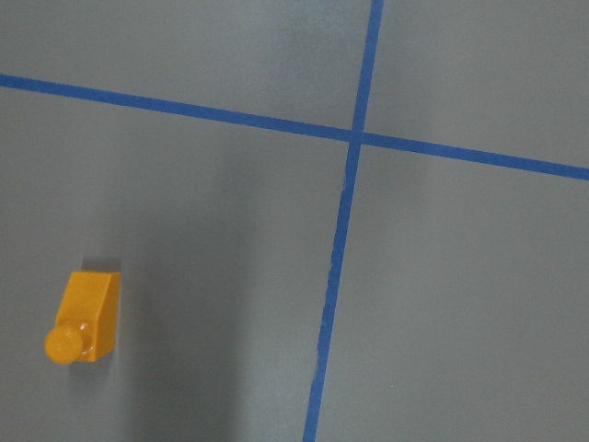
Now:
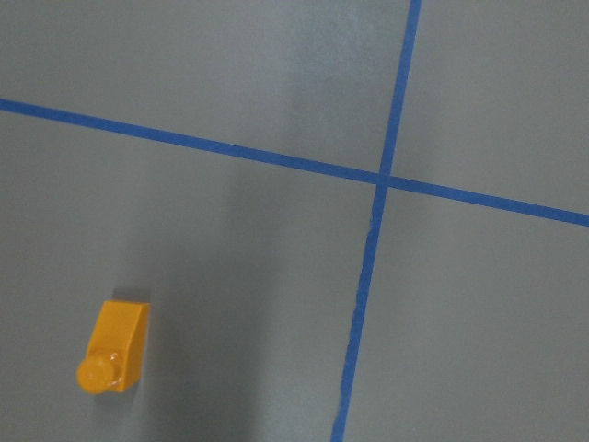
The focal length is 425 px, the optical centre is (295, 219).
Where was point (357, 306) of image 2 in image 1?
[333, 267]
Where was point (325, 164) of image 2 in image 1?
[295, 122]
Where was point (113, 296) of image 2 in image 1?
[82, 267]
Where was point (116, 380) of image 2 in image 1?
[86, 350]
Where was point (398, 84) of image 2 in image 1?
[370, 35]
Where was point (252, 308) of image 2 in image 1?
[226, 274]
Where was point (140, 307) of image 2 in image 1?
[109, 276]
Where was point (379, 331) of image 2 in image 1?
[356, 291]
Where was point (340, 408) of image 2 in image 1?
[319, 369]
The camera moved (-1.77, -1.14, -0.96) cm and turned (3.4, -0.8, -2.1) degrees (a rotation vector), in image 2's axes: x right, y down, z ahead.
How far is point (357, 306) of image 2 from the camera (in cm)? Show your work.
Same point in image 1: (333, 267)
Lens distortion: small
With the camera's turn undone = (333, 267) rotated by (-3.4, 0.8, 2.1) degrees = (337, 294)
Disparity in x = 337 − 357 = -20 px
Pixels from centre = 337 − 295 = 42 px
Depth = (focal length × move right − pixels from centre × move ahead) ÷ disparity = (425 × (-1.77) − 42 × (-0.96)) ÷ (-20) = (-752.25 − (-40.32)) ÷ (-20) = -711.93 ÷ (-20) = 35.6 cm
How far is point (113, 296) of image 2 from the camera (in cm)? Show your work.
Same point in image 1: (82, 267)
Lens distortion: small
With the camera's turn undone = (82, 267) rotated by (-3.4, 0.8, 2.1) degrees = (86, 285)
Disparity in x = 86 − 113 = -27 px
Pixels from centre = 86 − 295 = -209 px
Depth = (focal length × move right − pixels from centre × move ahead) ÷ disparity = (425 × (-1.77) − (-209) × (-0.96)) ÷ (-27) = (-752.25 − 200.64) ÷ (-27) = -952.89 ÷ (-27) = 35.3 cm
